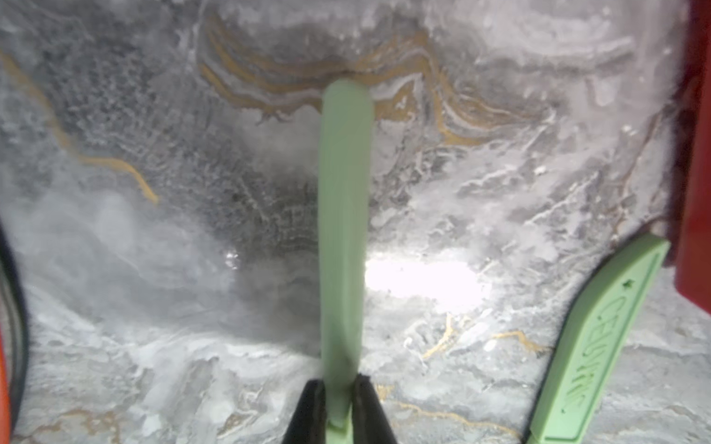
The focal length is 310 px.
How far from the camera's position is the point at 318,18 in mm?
68

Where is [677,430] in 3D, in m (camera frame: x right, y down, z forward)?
(0.144, 0.088, 0.149)

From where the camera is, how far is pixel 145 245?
8.3 cm

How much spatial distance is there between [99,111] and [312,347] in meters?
0.085

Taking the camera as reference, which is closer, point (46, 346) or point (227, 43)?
point (227, 43)

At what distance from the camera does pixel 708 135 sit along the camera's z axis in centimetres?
8.0

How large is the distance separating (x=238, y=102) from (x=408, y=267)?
64 mm

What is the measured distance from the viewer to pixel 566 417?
0.410ft

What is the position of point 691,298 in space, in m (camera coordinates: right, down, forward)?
(0.101, 0.022, 0.100)

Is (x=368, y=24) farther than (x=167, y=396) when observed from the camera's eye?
No

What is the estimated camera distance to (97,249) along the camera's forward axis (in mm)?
82

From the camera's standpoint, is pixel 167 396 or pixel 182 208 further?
pixel 167 396

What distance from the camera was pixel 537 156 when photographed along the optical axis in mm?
88

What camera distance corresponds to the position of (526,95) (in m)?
0.081

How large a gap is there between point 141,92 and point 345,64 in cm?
4.7

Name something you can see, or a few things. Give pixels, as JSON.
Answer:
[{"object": "thin strip", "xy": [344, 208]}]

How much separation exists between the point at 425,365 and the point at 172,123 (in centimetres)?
10.7

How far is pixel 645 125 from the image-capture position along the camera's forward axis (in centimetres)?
8.8
